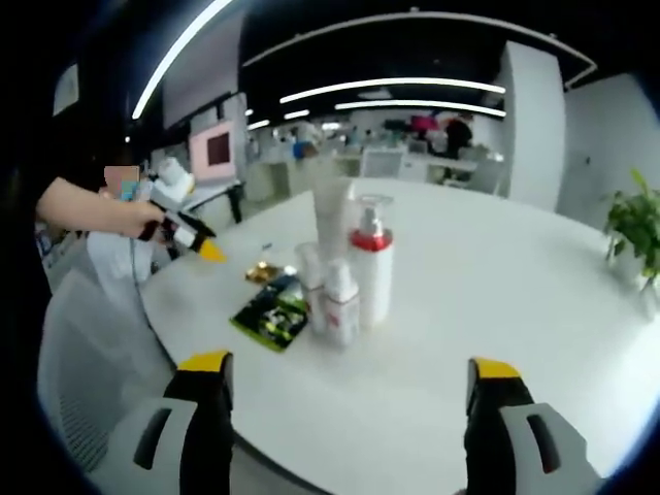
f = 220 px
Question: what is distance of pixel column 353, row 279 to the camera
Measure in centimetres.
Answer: Around 21.7 cm

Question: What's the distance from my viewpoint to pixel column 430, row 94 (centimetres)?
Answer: Around 322.3 cm

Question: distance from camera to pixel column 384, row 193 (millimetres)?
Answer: Around 875 mm

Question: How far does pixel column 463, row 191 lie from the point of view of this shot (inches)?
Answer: Around 36.4 in

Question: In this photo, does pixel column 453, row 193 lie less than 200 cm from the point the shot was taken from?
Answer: Yes

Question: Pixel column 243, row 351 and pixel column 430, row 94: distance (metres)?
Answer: Around 4.899 m

